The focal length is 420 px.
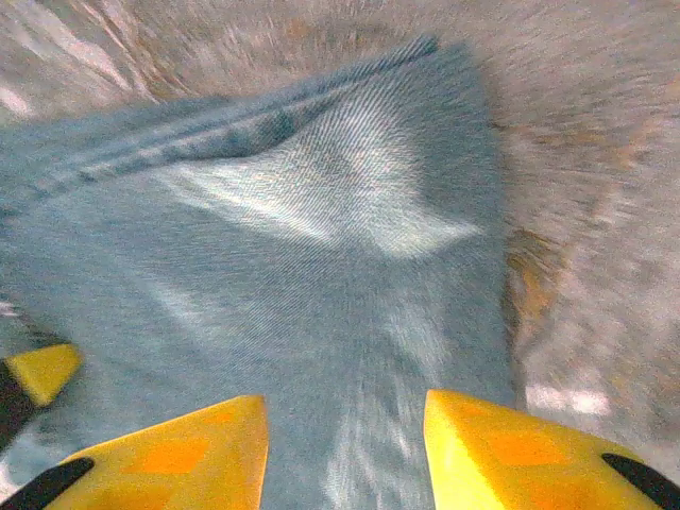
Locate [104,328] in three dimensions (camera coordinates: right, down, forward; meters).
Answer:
(-0.151, 0.047, 0.262)

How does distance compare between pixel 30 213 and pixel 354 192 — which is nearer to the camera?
pixel 354 192

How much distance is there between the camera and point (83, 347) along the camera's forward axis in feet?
0.903

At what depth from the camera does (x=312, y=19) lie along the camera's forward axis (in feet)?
0.485

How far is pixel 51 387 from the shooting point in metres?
0.255

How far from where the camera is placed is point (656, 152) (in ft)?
0.379

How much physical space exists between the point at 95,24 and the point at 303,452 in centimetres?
23.4

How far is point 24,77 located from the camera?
22.8 centimetres

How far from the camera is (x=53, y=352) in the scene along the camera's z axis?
265mm

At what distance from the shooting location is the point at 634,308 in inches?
5.07

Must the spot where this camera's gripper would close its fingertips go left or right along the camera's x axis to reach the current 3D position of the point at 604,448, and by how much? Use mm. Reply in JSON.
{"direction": "right", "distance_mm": 40}

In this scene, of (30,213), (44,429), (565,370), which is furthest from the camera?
(44,429)

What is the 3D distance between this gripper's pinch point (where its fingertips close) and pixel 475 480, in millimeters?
37

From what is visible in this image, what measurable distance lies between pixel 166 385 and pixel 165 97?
0.164m

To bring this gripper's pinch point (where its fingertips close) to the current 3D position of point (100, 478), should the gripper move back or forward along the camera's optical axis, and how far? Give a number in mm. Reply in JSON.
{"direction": "back", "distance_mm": 34}

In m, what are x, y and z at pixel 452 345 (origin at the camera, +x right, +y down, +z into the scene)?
(0.043, 0.035, 0.161)

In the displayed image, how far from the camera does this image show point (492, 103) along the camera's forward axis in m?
0.130

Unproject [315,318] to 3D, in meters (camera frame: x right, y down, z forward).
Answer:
(-0.012, 0.028, 0.186)

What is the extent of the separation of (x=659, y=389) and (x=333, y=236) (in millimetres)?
123

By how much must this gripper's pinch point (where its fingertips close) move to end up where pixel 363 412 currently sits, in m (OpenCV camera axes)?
(0.009, 0.037, 0.096)

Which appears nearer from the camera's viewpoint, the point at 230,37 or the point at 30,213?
the point at 230,37

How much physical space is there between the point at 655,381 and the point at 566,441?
9.2 centimetres

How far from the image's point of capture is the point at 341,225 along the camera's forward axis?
16.3cm

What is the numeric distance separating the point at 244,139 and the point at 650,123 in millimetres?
140

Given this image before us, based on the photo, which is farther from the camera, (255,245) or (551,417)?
(255,245)

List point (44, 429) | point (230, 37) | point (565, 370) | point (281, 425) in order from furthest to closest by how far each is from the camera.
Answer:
1. point (44, 429)
2. point (281, 425)
3. point (230, 37)
4. point (565, 370)
